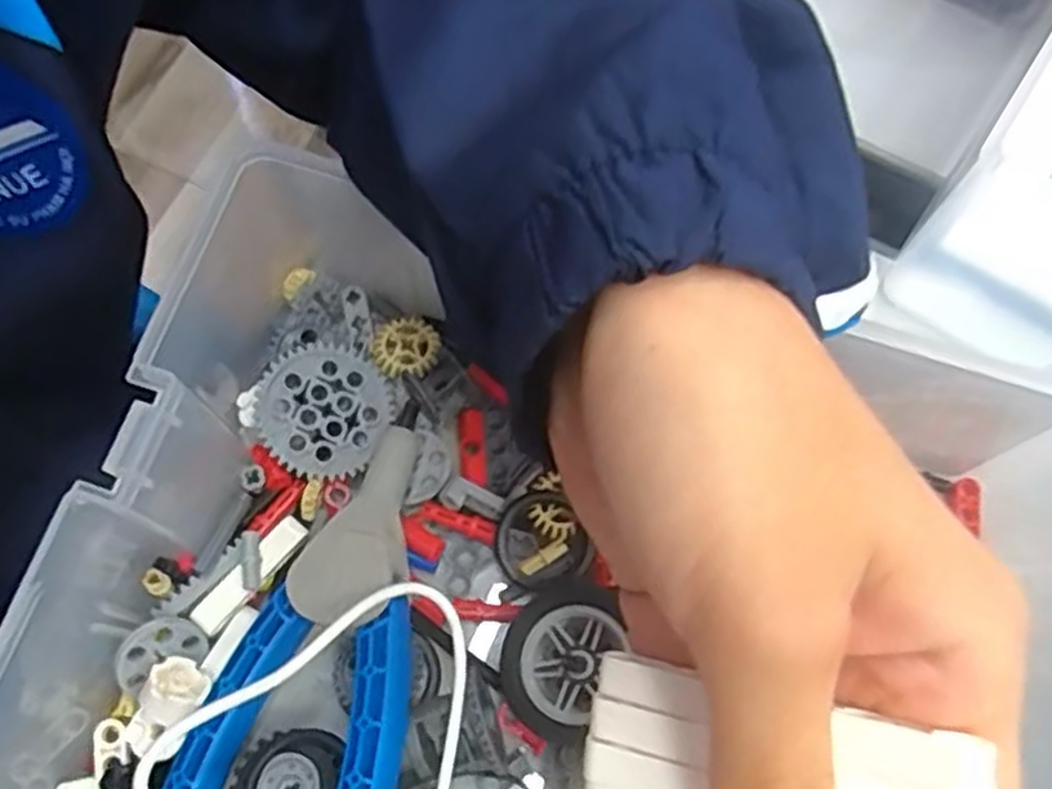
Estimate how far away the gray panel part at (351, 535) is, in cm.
23.8
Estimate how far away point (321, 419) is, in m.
0.253
